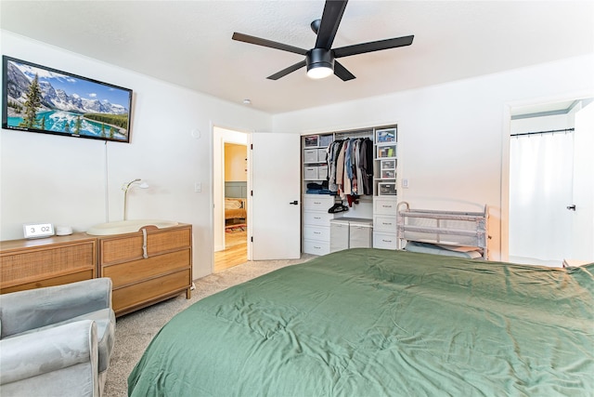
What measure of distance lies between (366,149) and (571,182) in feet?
8.79

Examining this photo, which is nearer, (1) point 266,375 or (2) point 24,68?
(1) point 266,375

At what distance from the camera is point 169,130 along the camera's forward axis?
3.17 m

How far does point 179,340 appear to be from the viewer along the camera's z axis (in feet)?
3.26

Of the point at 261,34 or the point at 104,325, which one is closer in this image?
the point at 104,325

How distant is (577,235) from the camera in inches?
116

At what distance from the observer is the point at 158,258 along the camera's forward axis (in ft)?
8.35

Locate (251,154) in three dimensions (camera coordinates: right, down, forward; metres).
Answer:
(-0.72, -0.68, 4.26)

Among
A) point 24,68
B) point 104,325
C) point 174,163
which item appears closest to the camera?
point 104,325

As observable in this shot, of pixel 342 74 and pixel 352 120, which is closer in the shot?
pixel 342 74

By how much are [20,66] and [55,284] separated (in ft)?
5.39

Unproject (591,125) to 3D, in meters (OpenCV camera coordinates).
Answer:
(2.73, -0.68, 2.54)

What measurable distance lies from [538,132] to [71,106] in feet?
18.0

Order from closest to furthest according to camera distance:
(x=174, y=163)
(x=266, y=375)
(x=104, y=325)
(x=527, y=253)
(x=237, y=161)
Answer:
(x=266, y=375), (x=104, y=325), (x=174, y=163), (x=527, y=253), (x=237, y=161)

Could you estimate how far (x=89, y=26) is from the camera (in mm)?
2014

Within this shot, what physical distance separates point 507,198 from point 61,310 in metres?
3.89

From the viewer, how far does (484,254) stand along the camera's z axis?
9.06 feet

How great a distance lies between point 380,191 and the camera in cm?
388

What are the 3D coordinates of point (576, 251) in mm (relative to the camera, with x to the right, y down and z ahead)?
(3013, 570, 2947)

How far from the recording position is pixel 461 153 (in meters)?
3.15

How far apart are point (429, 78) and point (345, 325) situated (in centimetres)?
303

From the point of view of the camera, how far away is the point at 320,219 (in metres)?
4.50

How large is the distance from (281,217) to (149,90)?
7.93ft
